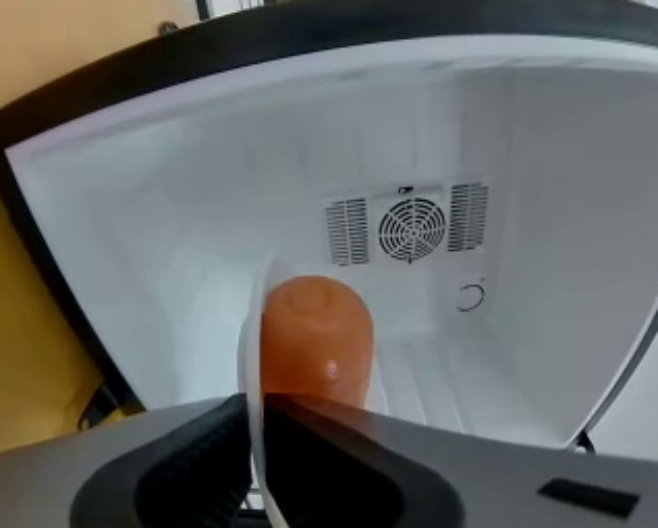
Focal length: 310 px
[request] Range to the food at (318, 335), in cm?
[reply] 11.5 cm or so.
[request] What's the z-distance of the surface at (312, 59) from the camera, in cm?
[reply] I'd estimate 10.7 cm.
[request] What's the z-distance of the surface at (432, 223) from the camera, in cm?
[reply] The surface at (432, 223) sits about 38.0 cm away.
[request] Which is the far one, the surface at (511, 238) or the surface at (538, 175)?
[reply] The surface at (511, 238) sits farther back.
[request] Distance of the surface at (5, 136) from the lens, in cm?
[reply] 9.8 cm, roughly.
